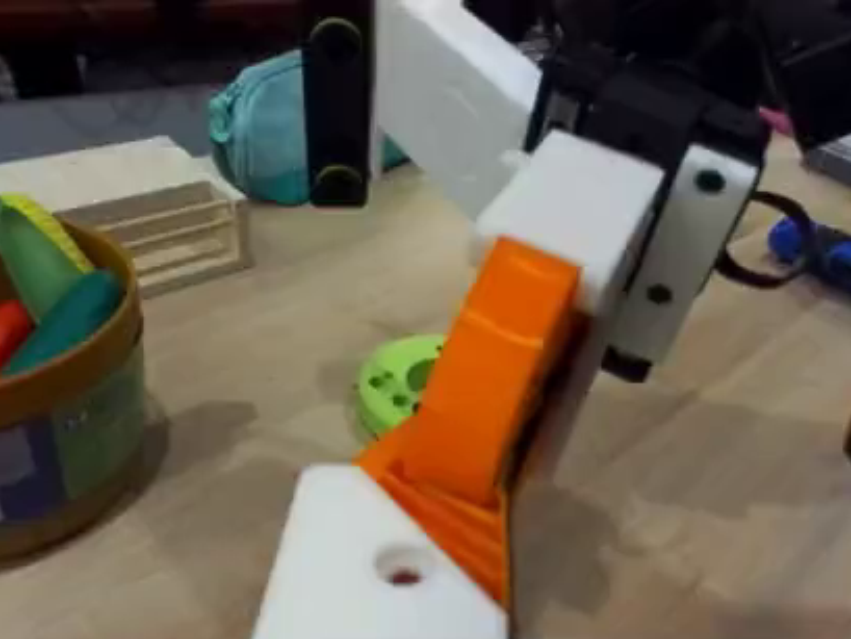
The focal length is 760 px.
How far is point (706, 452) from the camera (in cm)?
43.5
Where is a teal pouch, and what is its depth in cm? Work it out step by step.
Position in the image: (256, 117)
Edge pixels: (254, 66), (261, 199)
Apparent size = sqrt((261 - 254)**2 + (199 - 66)**2) = 133 px
Physical size ~ 9.6 cm
Depth = focal length * physical size / apparent size = 760 * 9.6 / 133 = 54.9 cm
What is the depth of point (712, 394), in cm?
47.9
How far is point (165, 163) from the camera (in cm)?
51.0
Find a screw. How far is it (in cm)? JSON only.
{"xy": [710, 180], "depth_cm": 20.3}
